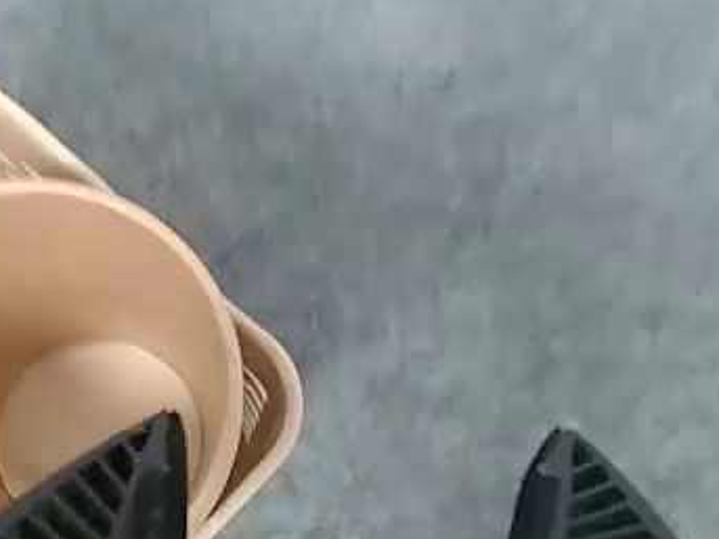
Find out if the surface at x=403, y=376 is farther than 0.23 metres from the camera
yes
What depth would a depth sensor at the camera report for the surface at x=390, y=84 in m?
0.368 metres
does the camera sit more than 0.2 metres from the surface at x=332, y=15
yes
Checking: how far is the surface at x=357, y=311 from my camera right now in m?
0.342 metres
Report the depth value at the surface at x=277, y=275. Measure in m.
0.341 metres
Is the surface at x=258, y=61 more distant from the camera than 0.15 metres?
yes
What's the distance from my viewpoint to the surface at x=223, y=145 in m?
0.353 metres
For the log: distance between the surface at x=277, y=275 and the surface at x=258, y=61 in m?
0.086 metres
